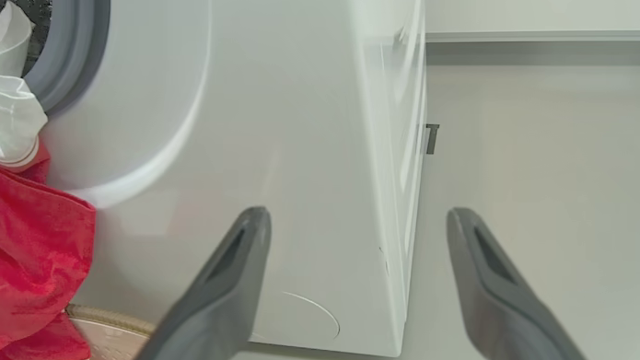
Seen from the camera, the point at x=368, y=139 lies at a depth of 0.234 metres.
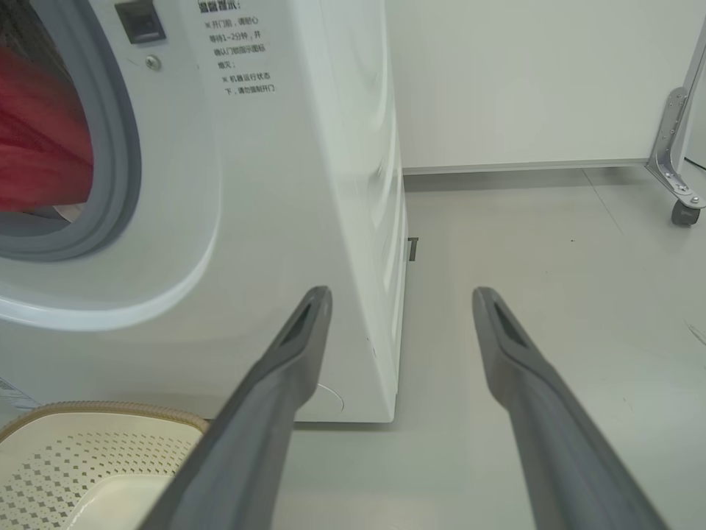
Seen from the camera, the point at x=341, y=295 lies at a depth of 0.267 metres.
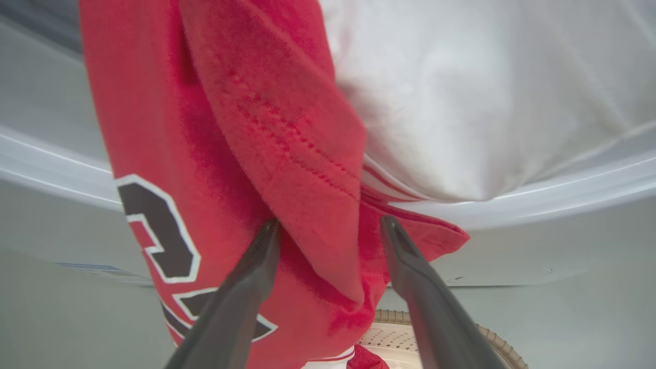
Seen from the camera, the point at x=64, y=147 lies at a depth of 0.099 metres.
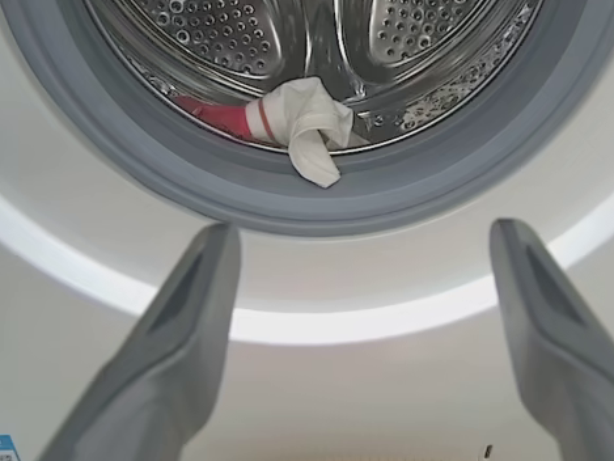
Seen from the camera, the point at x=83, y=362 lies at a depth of 0.399 metres.
